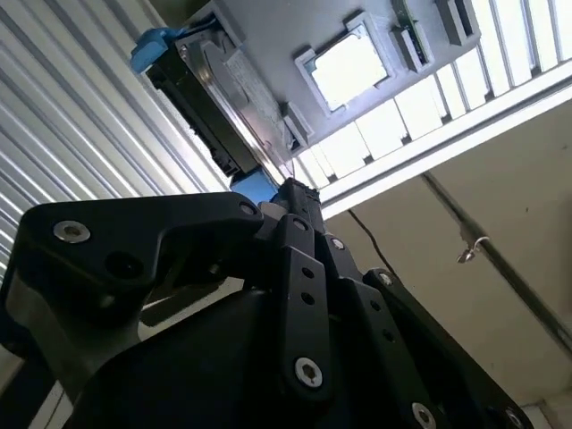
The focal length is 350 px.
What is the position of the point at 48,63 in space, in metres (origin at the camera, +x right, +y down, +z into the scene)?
(-0.200, -0.130, 0.293)

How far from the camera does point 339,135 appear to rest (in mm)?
332

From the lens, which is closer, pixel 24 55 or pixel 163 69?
pixel 163 69

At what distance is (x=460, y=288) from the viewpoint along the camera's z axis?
4.871ft

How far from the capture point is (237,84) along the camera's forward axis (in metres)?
0.195

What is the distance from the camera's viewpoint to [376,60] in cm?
27.8

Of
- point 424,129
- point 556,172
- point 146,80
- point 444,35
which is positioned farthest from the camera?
point 556,172

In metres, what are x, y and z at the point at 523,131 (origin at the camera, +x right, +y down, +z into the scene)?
(0.775, -0.281, 1.144)

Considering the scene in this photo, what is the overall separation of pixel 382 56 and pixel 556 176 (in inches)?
50.85

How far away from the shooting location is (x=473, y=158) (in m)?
1.191

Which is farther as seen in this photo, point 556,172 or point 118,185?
point 556,172

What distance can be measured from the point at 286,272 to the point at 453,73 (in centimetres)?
29.6

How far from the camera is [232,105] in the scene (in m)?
0.171

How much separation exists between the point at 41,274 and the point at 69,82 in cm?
30.6

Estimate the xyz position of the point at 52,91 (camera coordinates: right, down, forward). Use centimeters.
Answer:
(-20.5, -11.0, 30.5)

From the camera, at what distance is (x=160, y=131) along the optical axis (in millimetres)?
327

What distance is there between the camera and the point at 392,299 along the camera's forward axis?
0.334 ft

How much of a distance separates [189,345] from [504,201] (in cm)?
147.1

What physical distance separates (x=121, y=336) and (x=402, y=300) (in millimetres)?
73

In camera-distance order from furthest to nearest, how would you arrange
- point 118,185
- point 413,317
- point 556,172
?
point 556,172 → point 118,185 → point 413,317

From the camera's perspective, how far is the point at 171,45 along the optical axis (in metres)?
0.152

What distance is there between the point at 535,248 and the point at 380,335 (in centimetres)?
165.5

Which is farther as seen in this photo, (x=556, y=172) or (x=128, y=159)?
(x=556, y=172)
